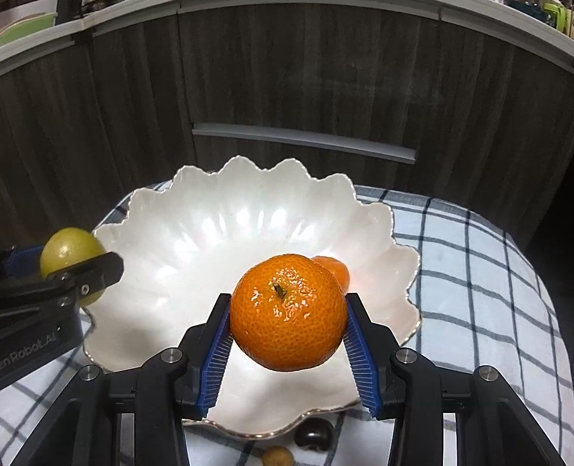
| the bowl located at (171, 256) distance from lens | 29 centimeters. |
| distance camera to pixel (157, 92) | 68 centimeters. |
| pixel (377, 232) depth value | 27 centimeters. |
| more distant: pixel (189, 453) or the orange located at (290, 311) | Pixel (189, 453). |
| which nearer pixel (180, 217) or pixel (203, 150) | Pixel (180, 217). |
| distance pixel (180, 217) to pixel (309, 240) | 14 centimeters. |
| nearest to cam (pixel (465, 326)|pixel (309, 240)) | Pixel (465, 326). |
